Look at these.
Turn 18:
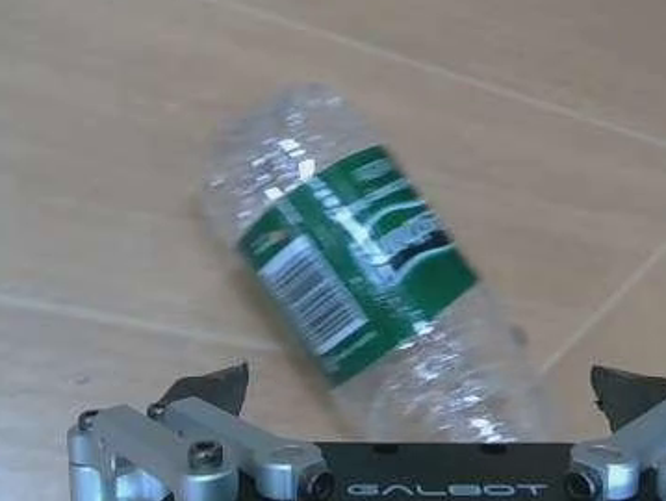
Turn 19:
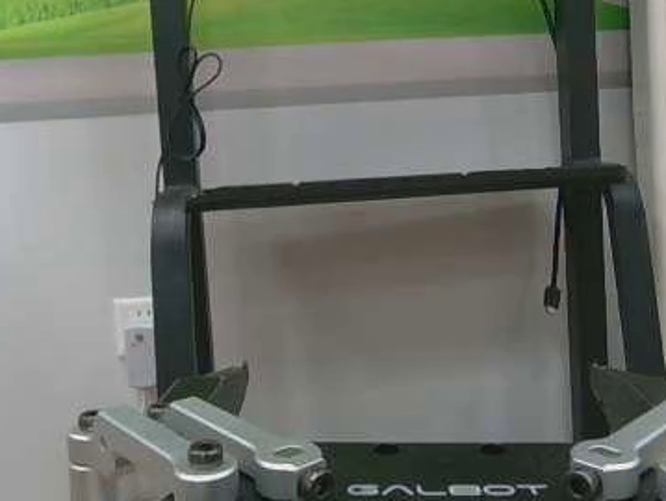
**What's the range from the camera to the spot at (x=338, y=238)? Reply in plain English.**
The camera sees the spot at (x=338, y=238) at a depth of 104.2 cm.

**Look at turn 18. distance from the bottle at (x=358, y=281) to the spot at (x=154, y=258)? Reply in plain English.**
The direct distance between the bottle at (x=358, y=281) and the spot at (x=154, y=258) works out to 7.7 cm.

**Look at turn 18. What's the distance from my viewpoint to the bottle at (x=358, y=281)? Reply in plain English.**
Judging by eye, the bottle at (x=358, y=281) is 22.7 cm from the camera.

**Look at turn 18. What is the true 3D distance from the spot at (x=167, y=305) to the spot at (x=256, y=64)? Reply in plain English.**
The distance from the spot at (x=167, y=305) to the spot at (x=256, y=64) is 11.0 cm.

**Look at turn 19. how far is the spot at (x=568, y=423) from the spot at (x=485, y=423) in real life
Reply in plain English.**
distance from the spot at (x=485, y=423) to the spot at (x=568, y=423) is roughly 13.1 cm

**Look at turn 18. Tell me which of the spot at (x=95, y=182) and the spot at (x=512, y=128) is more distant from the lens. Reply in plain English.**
Of the spot at (x=95, y=182) and the spot at (x=512, y=128), the one with the larger depth is the spot at (x=512, y=128).

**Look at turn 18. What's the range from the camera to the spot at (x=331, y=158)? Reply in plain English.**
The camera is separated from the spot at (x=331, y=158) by 23.2 cm.

